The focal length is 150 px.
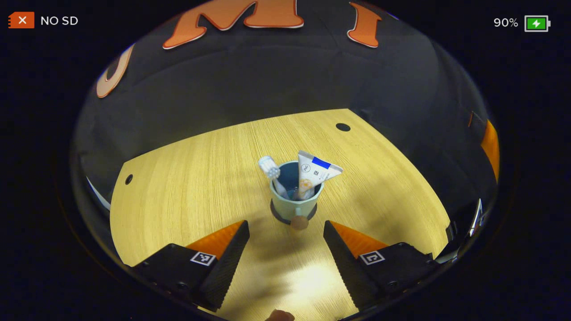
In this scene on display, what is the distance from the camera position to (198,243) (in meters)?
0.09

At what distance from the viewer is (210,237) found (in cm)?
10.4

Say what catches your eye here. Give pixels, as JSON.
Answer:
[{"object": "cup", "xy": [295, 203]}, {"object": "bare wooden desktop", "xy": [187, 178]}]
